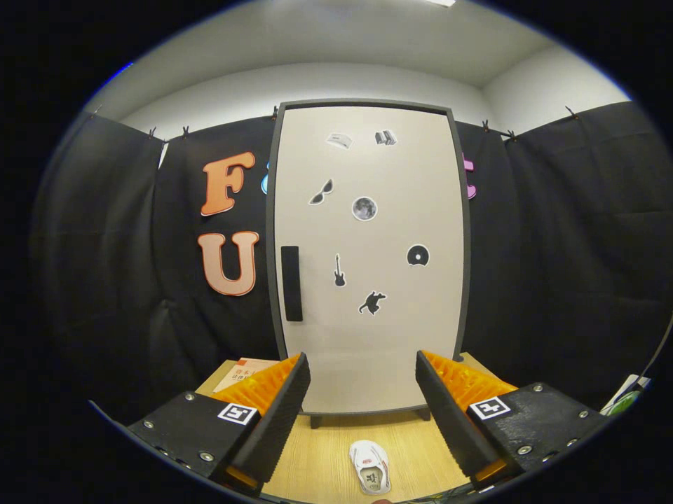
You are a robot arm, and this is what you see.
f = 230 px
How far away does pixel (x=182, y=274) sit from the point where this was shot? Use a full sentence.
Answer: The range from the camera to pixel (x=182, y=274) is 100.4cm.
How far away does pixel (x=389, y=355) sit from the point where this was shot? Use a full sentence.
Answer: The range from the camera to pixel (x=389, y=355) is 41.1cm.
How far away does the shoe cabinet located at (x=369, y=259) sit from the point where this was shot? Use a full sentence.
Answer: The range from the camera to the shoe cabinet located at (x=369, y=259) is 40.9cm.
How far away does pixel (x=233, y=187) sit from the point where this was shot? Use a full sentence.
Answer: The range from the camera to pixel (x=233, y=187) is 99.7cm.
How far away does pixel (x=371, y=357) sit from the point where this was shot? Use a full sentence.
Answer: The range from the camera to pixel (x=371, y=357) is 41.2cm.
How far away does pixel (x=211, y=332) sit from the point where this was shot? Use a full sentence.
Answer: The range from the camera to pixel (x=211, y=332) is 100.8cm.
